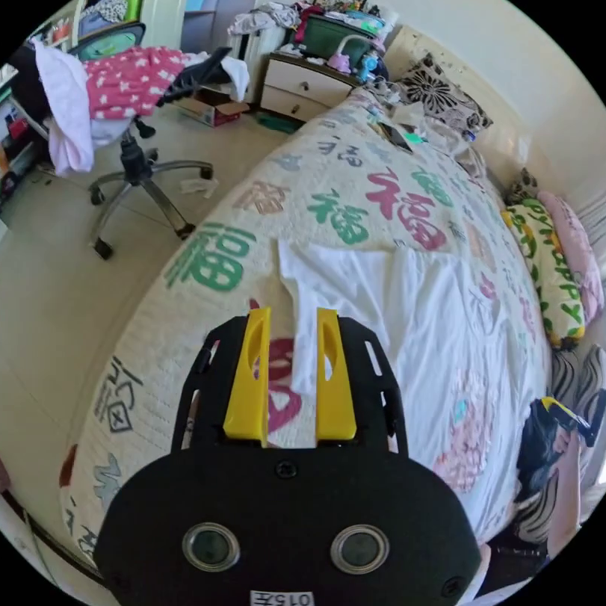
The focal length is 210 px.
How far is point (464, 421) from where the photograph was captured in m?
0.271

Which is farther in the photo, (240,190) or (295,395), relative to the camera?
(240,190)

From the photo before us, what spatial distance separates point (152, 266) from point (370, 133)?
34.86 inches

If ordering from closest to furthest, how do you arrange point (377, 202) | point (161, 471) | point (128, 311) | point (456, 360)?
point (161, 471), point (456, 360), point (377, 202), point (128, 311)

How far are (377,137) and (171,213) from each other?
745 mm

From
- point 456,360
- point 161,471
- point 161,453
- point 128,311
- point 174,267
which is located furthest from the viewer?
point 128,311

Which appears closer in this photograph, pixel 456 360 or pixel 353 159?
pixel 456 360

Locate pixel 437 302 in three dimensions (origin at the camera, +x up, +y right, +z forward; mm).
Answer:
(2, 225, 311)

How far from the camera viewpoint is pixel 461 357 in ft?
1.002

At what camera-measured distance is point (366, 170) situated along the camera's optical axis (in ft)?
1.375

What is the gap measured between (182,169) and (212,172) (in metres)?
0.189

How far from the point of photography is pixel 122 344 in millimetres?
175

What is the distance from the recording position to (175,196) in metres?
0.760

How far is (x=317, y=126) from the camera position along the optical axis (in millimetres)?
461

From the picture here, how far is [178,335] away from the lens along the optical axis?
19.2cm

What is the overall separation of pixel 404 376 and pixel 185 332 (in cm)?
27.1

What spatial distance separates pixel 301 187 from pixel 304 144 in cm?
18.2

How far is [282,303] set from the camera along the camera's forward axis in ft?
0.781

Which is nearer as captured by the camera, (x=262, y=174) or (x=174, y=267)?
(x=174, y=267)

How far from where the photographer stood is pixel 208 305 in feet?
0.695

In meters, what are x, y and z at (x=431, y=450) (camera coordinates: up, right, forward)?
(-0.217, 0.194, 0.232)

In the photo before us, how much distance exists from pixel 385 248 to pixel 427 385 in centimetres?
22.4

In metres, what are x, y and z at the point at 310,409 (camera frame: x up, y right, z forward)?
(-0.111, 0.009, 0.204)
